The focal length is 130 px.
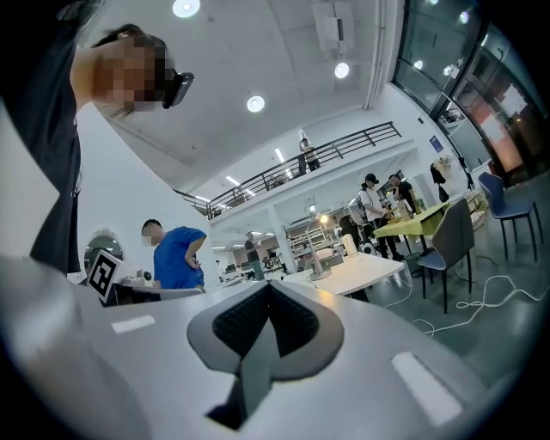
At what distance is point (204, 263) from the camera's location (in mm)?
1988

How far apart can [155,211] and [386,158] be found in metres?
5.509

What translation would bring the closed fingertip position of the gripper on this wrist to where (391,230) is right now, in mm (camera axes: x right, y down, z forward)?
(1655, 127, 1306)

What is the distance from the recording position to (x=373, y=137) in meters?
3.286

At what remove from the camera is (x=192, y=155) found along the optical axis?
4.824 metres

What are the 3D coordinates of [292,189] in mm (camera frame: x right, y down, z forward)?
(621, -833, 3763)

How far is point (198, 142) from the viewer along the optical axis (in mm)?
4400

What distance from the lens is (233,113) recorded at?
3.847 metres

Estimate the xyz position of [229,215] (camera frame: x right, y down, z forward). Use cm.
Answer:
(-146.2, -8.2, 435.3)

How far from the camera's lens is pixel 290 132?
4.415 metres

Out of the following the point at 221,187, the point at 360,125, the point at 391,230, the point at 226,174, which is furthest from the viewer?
the point at 221,187

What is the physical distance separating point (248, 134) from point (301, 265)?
16.460 ft

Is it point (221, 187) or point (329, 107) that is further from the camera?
point (221, 187)

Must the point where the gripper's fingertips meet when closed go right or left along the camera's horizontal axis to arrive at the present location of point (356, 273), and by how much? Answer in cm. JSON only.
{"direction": "right", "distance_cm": 43.7}

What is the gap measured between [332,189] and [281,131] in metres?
2.865

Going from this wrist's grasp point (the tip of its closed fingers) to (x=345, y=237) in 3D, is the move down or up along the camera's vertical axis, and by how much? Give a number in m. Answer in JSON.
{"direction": "down", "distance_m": 0.107}

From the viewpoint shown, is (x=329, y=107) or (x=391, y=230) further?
(x=329, y=107)

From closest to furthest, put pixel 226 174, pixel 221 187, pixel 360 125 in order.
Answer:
pixel 360 125 → pixel 226 174 → pixel 221 187

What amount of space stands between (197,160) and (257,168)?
3.022 metres

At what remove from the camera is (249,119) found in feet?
13.701

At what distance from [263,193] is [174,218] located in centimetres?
266.2

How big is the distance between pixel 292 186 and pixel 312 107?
11.049 ft

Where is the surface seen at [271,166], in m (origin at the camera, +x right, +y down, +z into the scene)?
(0.024, -2.790, 6.782)

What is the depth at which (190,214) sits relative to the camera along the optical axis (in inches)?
83.73

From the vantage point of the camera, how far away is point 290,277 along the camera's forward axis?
3.564 ft

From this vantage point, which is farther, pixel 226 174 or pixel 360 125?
pixel 226 174

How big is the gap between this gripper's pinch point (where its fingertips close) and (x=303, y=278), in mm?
922
